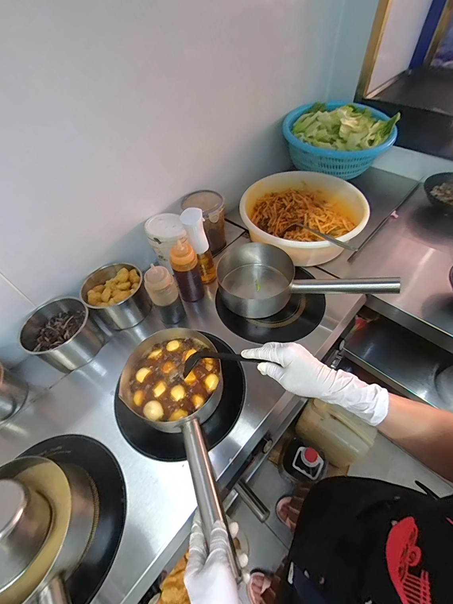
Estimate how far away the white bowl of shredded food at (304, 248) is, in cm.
88.9
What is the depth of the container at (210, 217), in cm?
89.1
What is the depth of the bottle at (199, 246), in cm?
76.1
